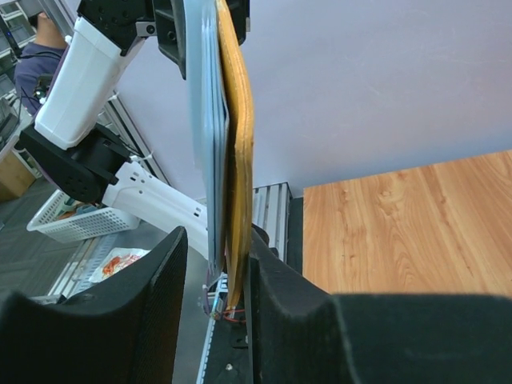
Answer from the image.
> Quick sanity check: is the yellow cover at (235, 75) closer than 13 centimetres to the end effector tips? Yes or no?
yes
